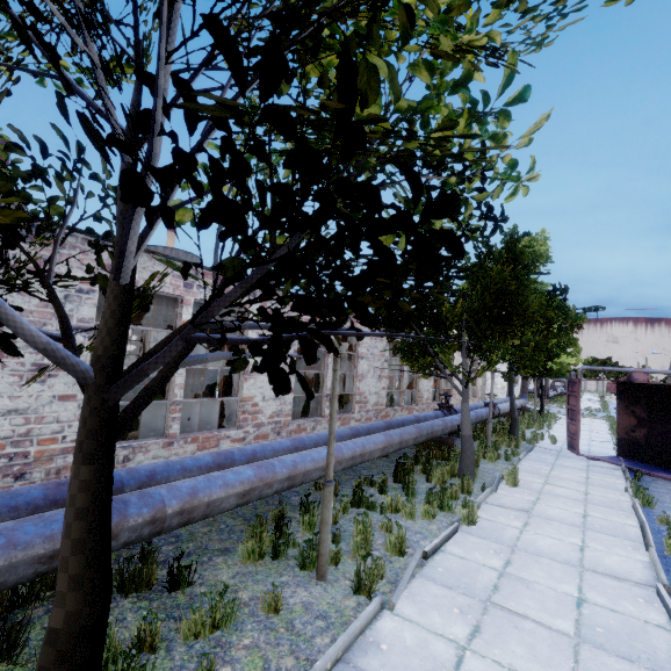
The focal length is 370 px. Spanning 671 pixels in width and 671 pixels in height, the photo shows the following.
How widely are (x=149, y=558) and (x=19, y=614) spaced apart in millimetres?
1304

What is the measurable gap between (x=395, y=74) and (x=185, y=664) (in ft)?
16.9

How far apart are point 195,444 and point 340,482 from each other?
3705mm

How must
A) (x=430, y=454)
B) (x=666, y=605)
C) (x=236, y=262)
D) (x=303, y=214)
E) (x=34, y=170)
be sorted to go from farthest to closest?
(x=430, y=454), (x=666, y=605), (x=34, y=170), (x=236, y=262), (x=303, y=214)

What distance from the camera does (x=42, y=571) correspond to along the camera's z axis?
11.8 ft

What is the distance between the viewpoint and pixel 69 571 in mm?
2340

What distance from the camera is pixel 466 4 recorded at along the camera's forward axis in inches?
86.8

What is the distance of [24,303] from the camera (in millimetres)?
6105

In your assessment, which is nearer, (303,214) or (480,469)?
(303,214)

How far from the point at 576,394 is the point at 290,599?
1443 centimetres

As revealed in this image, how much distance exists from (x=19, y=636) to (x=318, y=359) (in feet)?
46.5

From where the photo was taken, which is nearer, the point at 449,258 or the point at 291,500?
the point at 449,258

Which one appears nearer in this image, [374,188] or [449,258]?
[374,188]

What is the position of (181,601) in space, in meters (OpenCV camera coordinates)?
(-1.87, 3.24, 4.60)

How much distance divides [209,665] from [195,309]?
11.7 m

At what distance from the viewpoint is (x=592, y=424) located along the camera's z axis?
86.3 ft

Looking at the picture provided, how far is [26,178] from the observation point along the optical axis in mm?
3437

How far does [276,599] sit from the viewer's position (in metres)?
4.48

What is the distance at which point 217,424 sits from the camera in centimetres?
1583

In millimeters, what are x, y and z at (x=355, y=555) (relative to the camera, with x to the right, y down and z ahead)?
(325, 3458, 5885)

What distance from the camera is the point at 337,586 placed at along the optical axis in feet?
16.7

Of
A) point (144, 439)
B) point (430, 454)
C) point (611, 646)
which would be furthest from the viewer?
point (430, 454)

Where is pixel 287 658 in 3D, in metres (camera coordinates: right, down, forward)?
(-0.49, 3.29, 3.83)
